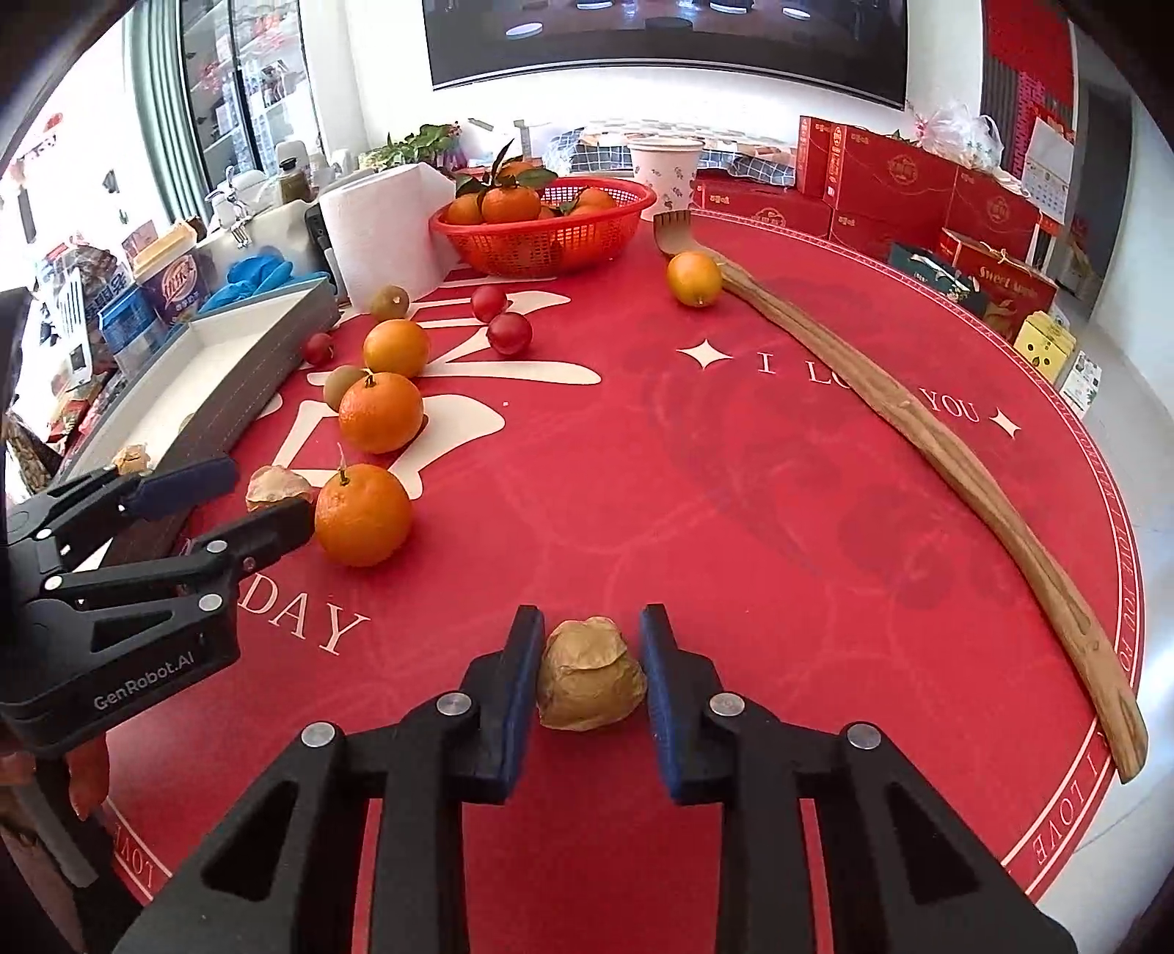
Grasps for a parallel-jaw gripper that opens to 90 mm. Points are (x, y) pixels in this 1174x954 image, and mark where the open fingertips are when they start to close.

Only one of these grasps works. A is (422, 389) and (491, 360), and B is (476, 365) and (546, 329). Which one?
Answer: B

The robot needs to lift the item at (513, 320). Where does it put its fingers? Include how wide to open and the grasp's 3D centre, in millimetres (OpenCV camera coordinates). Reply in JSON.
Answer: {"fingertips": [[468, 355], [553, 337]], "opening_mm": 45, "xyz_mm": [-42, -82, 224]}

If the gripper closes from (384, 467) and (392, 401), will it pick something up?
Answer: Yes

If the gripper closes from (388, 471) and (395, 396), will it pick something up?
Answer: Yes

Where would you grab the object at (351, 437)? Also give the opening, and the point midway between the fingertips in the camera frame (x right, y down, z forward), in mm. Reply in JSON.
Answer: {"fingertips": [[323, 440], [462, 422]], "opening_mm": 71, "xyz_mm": [-89, -31, 182]}

